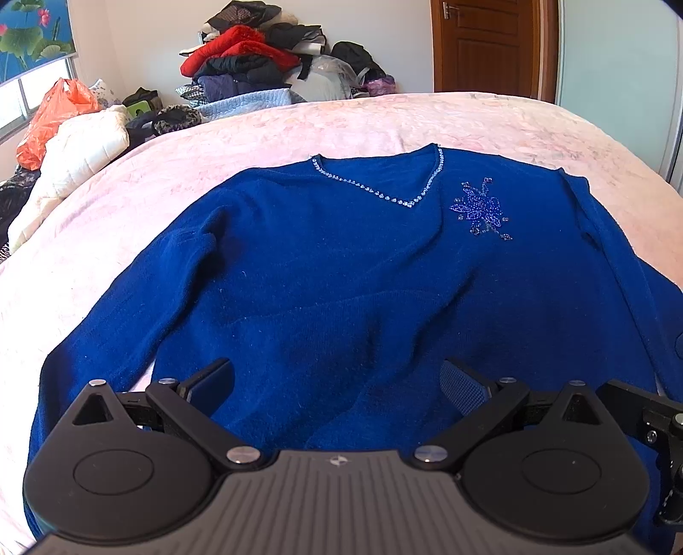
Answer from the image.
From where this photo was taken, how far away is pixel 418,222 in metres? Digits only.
0.301
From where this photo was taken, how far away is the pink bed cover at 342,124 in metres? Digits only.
0.576
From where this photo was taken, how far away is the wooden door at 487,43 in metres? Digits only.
1.699
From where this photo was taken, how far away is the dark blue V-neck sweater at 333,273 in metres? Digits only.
0.262
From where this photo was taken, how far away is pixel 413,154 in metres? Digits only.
0.422
